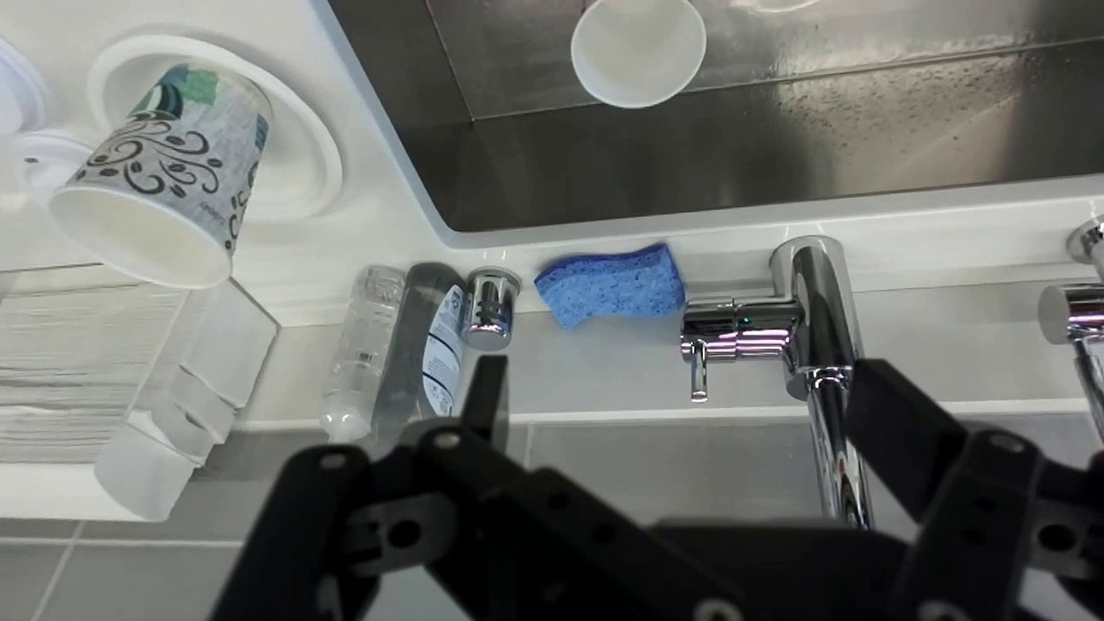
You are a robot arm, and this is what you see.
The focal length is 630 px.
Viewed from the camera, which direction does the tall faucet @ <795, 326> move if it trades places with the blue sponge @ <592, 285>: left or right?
Left.
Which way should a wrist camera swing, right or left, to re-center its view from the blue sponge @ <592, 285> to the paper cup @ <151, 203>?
Left.
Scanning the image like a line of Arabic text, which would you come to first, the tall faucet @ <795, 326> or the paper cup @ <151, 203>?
The tall faucet.
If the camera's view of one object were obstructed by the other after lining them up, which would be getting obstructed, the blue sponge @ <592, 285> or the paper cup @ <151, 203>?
The blue sponge.
